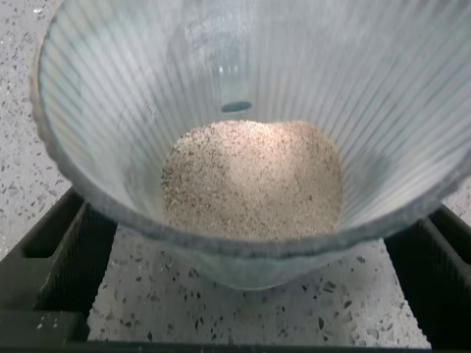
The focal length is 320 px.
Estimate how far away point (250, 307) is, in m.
0.136
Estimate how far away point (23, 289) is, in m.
0.067
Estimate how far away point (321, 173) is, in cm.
15.7
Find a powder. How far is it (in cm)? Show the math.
Location: (253, 176)
Endpoints: (162, 180), (340, 180)
Apparent size = 340 - 162 = 178 px
True size ≈ 8.9 cm
Depth = focal length × true size / apparent size = 320 × 8.9 / 178 = 16.0 cm
